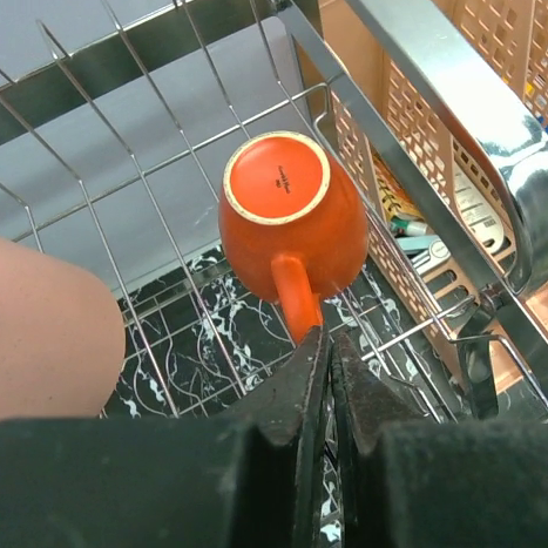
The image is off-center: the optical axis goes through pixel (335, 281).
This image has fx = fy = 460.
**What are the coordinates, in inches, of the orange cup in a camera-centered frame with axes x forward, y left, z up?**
(6.2, 0.6, 0.8)

